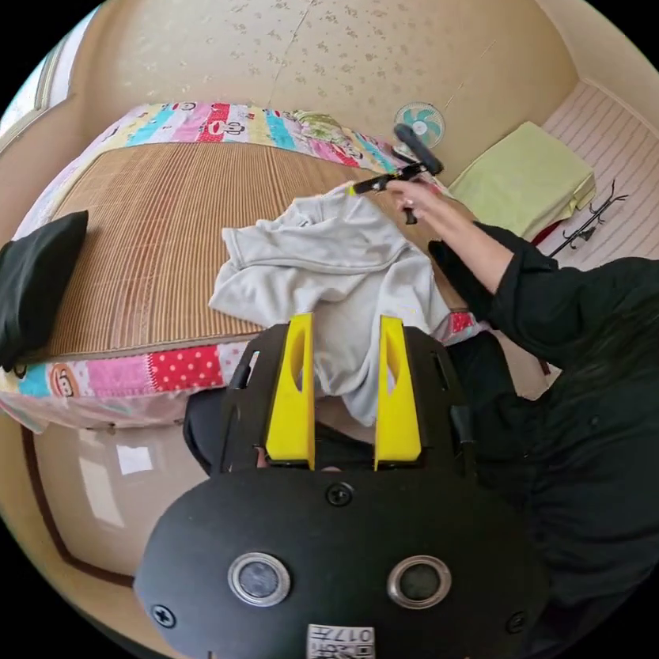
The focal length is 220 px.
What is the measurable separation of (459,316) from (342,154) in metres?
0.903

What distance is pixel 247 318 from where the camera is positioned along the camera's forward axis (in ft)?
1.045

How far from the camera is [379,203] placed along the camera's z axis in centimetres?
67.0

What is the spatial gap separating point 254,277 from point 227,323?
79 millimetres

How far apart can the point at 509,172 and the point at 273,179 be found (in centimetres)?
206.9

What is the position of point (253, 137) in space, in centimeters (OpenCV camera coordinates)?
(-32.4, -75.2, 66.6)

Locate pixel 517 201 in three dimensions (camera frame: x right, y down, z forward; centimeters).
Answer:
(156.7, -108.3, 126.1)

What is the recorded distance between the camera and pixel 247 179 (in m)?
0.512

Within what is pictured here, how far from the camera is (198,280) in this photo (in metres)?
0.331

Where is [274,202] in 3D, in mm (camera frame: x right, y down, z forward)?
(-144, -313, 497)

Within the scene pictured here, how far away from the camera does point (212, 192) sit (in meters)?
0.445

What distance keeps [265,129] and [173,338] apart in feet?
3.362

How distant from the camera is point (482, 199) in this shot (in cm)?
151.5

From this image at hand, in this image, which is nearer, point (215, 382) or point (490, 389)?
point (215, 382)

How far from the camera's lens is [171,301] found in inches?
11.81

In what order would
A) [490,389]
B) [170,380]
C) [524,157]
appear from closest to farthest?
[170,380] < [490,389] < [524,157]

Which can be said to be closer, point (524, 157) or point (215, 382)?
point (215, 382)

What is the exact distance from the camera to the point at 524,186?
1.166 meters

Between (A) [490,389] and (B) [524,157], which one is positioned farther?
(B) [524,157]

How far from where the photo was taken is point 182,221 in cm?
37.6

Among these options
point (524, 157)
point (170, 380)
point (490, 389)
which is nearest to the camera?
point (170, 380)

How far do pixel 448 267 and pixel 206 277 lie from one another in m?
0.617

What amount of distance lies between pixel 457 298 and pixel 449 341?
5.33 inches
